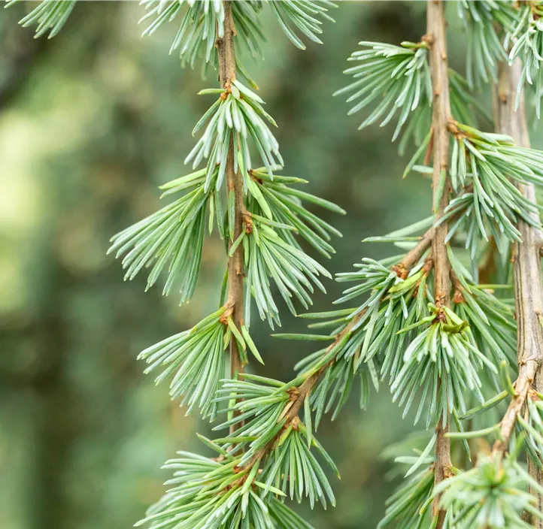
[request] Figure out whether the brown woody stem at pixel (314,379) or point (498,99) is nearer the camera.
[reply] The brown woody stem at pixel (314,379)
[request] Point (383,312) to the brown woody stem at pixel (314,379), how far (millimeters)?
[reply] 30 mm
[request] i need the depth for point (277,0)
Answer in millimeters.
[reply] 258 mm
